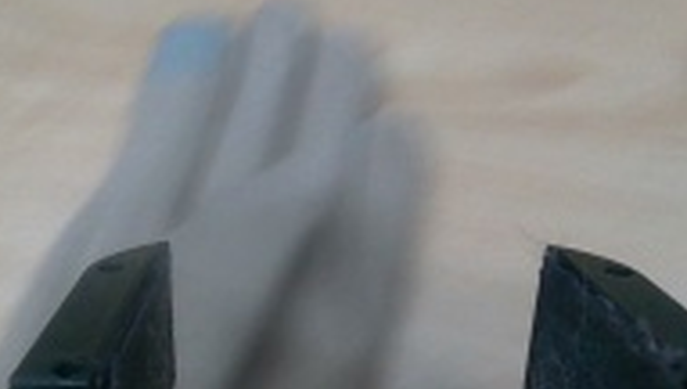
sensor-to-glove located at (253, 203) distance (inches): 7.1
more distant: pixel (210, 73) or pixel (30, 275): pixel (210, 73)
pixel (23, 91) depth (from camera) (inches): 8.5
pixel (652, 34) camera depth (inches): 8.3
